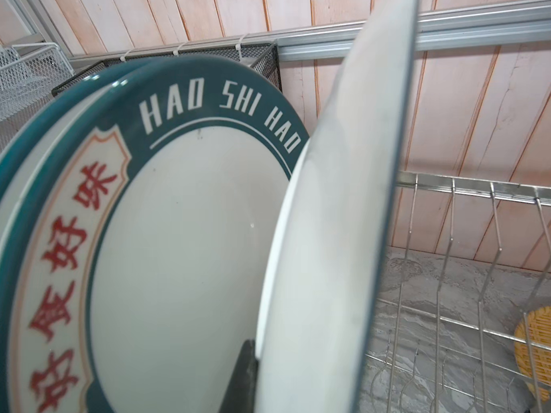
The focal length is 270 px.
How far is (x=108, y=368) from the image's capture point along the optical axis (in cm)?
9.4

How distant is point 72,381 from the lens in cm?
7.9

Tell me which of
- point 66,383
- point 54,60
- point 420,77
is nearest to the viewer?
point 66,383

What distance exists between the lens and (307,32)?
1.126 ft

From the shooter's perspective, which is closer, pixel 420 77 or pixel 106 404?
pixel 106 404

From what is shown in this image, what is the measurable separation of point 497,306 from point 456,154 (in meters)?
0.24

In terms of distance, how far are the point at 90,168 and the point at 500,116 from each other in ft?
1.54

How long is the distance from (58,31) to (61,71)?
0.16 metres

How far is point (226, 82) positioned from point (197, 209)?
0.06 m

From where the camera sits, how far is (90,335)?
86 mm

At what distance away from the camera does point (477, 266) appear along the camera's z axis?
500 mm

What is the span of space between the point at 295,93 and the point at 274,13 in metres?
0.11

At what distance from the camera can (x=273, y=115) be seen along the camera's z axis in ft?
0.50

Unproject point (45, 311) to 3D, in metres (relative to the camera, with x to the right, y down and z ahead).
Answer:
(-0.062, 0.027, 0.071)

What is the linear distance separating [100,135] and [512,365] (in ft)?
1.81

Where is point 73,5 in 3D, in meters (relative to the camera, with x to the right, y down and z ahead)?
(-0.355, -0.332, 0.454)

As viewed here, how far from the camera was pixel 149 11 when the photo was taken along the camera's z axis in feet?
1.39

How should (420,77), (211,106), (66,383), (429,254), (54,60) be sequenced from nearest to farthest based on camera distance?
(66,383) < (211,106) < (420,77) < (54,60) < (429,254)

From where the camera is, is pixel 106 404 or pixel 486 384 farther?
pixel 486 384

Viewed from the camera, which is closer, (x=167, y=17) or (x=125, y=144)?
(x=125, y=144)

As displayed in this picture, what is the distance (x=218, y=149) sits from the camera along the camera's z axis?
0.13m

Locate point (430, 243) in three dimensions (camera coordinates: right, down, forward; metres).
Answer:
(0.303, 0.067, 0.540)

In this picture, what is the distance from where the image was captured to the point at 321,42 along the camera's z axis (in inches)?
13.36
